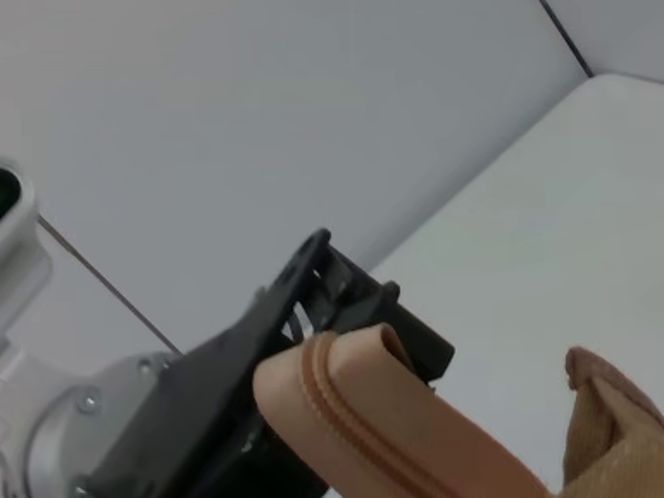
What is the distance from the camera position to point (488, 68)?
832 millimetres

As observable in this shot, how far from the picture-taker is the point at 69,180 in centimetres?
75.6

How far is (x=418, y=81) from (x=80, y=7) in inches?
10.23

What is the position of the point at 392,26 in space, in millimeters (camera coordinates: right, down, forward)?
(46, -172, 799)

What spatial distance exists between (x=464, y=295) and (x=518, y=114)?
207 millimetres

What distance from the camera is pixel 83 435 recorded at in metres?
0.304

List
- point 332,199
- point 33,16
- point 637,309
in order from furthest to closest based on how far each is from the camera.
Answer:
point 332,199, point 33,16, point 637,309

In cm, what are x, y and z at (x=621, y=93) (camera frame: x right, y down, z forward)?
(22.0, -11.8, 77.9)

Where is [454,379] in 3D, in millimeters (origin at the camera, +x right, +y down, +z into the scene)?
(77, 82, 654)

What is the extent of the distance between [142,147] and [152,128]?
1.6 cm

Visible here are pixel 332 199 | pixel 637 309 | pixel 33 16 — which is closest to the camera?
pixel 637 309

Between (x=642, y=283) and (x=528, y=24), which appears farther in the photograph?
(x=528, y=24)

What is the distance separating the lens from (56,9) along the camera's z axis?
72.2 cm

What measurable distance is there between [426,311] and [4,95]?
1.068 ft

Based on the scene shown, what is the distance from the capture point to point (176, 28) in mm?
750

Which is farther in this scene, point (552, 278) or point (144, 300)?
point (144, 300)

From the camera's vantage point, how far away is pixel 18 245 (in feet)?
1.122

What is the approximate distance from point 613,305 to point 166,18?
372 millimetres

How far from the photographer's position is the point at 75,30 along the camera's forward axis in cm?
72.9

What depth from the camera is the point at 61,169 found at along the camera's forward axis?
0.752 meters

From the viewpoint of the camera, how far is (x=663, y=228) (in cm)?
62.6

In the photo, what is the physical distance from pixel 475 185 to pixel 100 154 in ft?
0.936

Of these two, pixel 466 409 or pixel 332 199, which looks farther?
pixel 332 199
